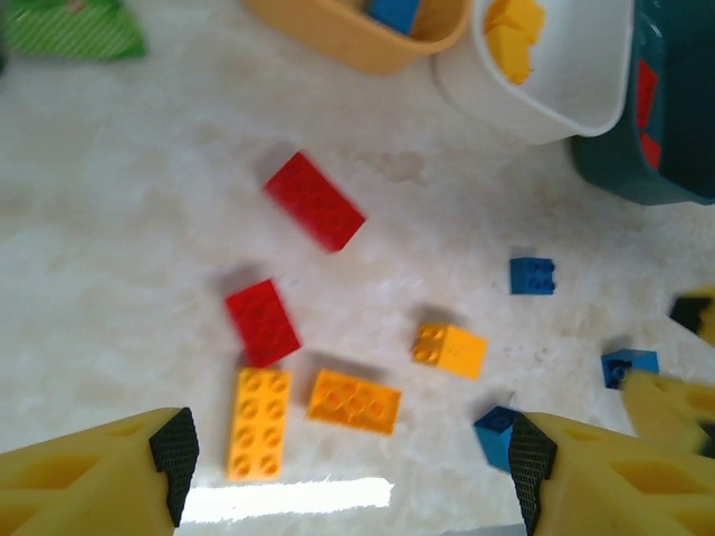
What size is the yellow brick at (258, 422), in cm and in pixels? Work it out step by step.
True size ~ 6.5 cm
Opposite edges: (252, 480), (264, 368)
Size in the image = sqrt((264 - 252)**2 + (480 - 368)**2) = 113 px
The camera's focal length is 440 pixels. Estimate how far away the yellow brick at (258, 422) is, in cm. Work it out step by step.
Distance = focal length * true size / size in the image = 440 * 6.5 / 113 = 25.3 cm
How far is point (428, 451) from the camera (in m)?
0.333
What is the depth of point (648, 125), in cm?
48.2
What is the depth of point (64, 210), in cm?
24.3
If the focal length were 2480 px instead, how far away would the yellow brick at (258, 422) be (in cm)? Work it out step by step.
Distance = focal length * true size / size in the image = 2480 * 6.5 / 113 = 142.7 cm
